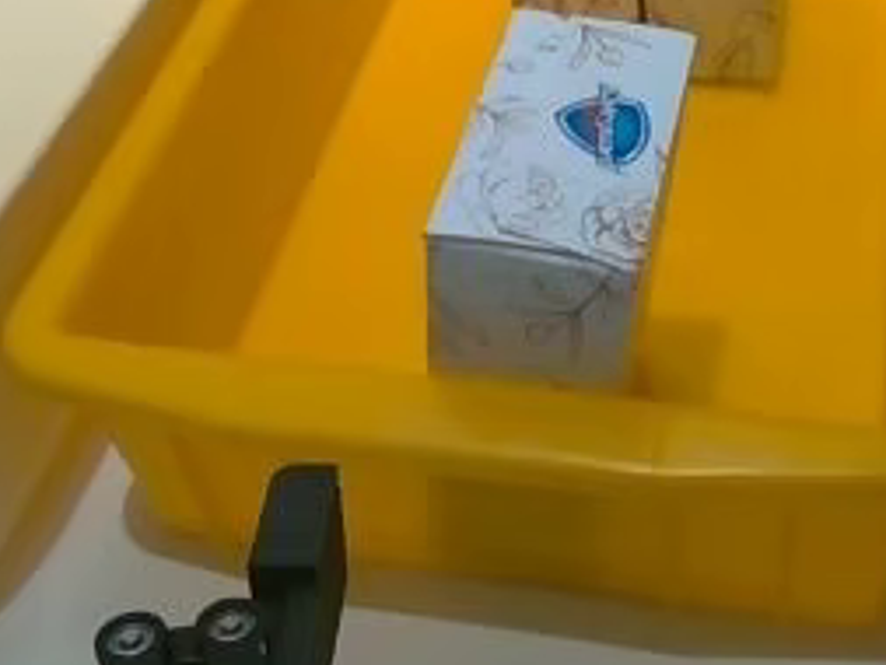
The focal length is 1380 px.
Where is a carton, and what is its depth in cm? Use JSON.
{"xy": [551, 201], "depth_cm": 22.4}
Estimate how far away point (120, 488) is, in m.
0.32
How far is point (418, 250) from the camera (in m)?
0.36
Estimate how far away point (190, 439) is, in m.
0.26
